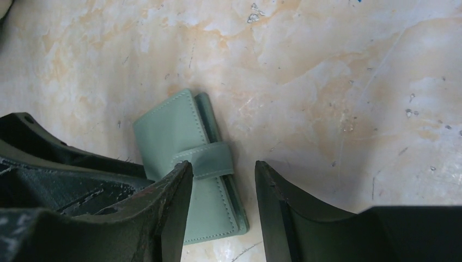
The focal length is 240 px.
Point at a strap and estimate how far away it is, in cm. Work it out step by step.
Pixel: (209, 158)
Opposite edges: (198, 147), (205, 178)
Size in the image = √((205 - 198)² + (178 - 147)²) = 32 px
True size ≈ 2.1 cm
Depth = focal length × true size / size in the image = 240 × 2.1 / 32 = 15.8 cm
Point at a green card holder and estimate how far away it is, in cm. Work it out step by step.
Pixel: (177, 133)
Opposite edges: (167, 99), (213, 238)
Size in the image = √((213 - 167)² + (238 - 99)²) = 146 px
True size ≈ 10.5 cm
Depth = focal length × true size / size in the image = 240 × 10.5 / 146 = 17.3 cm
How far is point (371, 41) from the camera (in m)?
0.114
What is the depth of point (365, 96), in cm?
11.8
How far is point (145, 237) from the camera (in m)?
0.066
